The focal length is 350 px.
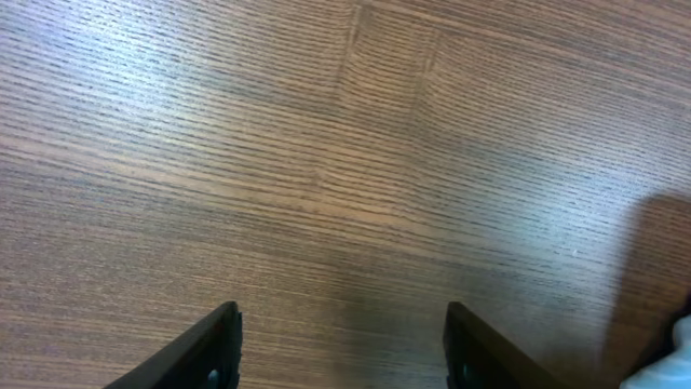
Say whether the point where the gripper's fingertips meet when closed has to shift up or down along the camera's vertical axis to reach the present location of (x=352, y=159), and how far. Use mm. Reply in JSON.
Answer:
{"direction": "up", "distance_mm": 50}

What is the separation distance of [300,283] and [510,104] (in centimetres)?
13.2

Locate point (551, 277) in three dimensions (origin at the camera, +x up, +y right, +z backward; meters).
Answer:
(-0.043, 0.109, -0.185)

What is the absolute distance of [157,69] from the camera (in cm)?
14.6

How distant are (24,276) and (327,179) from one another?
0.141 m

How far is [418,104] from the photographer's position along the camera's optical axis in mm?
161

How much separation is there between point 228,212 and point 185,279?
0.038 m

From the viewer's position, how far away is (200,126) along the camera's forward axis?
152mm

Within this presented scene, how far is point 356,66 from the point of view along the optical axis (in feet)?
0.508

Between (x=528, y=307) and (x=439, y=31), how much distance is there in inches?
5.81

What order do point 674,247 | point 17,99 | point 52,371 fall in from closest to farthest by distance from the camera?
point 17,99 → point 52,371 → point 674,247

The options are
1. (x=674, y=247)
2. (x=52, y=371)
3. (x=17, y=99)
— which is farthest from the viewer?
(x=674, y=247)

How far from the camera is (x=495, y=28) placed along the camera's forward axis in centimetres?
15.9

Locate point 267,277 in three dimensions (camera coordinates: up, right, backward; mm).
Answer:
(-39, -38, -167)

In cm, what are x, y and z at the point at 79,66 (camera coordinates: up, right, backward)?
(5.3, -11.0, -14.2)

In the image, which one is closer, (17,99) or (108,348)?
(17,99)

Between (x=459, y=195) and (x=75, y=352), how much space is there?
0.646 ft

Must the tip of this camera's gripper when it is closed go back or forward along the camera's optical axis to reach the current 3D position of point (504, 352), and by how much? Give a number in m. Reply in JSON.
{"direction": "back", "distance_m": 0.029}

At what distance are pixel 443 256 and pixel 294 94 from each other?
106mm

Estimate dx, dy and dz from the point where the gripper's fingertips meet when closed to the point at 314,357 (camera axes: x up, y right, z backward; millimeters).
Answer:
(-48, -15, -82)

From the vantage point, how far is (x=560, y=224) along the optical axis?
0.592ft

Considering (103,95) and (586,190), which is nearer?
(103,95)

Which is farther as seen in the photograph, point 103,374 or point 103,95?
point 103,374

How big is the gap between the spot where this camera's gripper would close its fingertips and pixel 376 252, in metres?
0.078

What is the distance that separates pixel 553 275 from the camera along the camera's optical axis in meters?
0.185

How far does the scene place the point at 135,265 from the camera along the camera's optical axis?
15.9 cm

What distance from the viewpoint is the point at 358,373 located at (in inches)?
7.15
